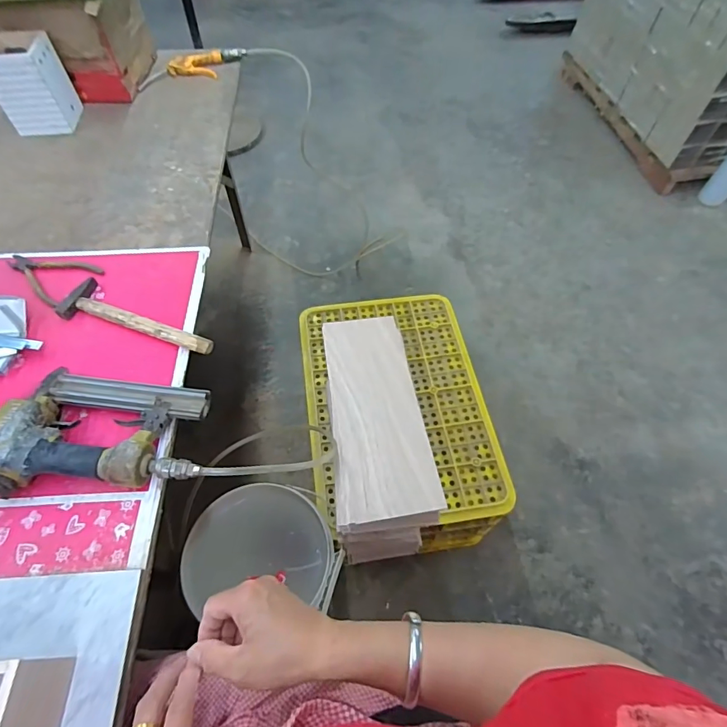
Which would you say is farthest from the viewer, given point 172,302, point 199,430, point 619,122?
point 619,122

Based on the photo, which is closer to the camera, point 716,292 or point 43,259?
point 43,259

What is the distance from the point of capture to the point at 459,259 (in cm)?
171.7

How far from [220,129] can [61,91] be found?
317 mm

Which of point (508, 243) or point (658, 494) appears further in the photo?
point (508, 243)

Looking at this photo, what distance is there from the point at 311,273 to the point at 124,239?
0.940m

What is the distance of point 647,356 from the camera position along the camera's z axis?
1.419m

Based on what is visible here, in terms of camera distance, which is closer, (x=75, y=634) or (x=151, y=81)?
(x=75, y=634)

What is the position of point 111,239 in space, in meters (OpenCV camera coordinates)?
(-0.432, -0.214, 0.751)

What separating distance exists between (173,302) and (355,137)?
184.8cm

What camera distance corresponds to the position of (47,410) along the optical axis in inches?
21.09

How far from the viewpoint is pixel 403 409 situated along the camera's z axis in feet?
2.185

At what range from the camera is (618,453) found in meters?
1.266

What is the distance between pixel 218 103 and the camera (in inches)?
39.46

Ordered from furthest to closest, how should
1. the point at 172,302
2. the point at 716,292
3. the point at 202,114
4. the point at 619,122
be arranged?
the point at 619,122
the point at 716,292
the point at 202,114
the point at 172,302

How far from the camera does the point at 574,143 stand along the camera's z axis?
2167 mm

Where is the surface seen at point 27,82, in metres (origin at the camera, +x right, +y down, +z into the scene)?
(-0.640, -0.535, 0.830)

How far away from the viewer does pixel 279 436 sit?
4.239ft

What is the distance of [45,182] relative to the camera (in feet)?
2.876

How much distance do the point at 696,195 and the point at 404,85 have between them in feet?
5.222

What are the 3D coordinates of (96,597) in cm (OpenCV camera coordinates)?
(-27.5, 24.1, 45.0)

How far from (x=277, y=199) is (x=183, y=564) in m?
1.502

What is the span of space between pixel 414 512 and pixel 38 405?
0.491 meters
